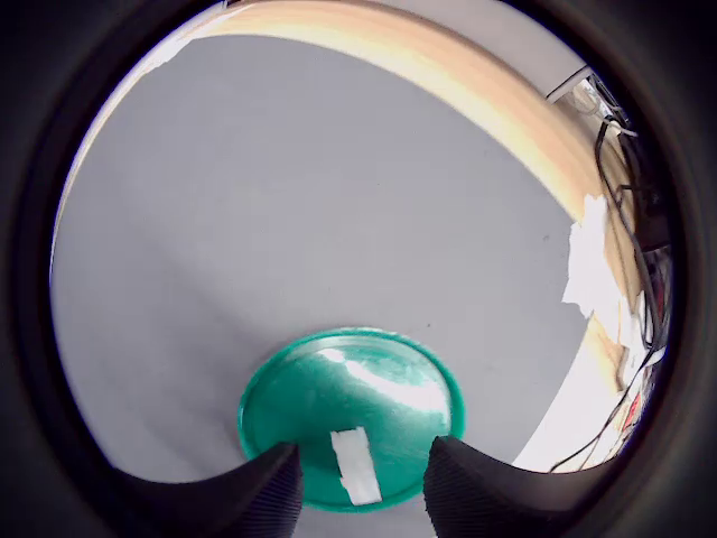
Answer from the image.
### Give me the depth of the green lid @ (388,387). Give it in mm.
106 mm

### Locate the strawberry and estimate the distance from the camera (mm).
Strawberry not found

### How much is the distance from the surface at (478,258) to the surface at (531,102)? Give it in mm.
127 mm

### Please report the distance between the lens and the surface at (273,182). Give it in mm.
109 mm

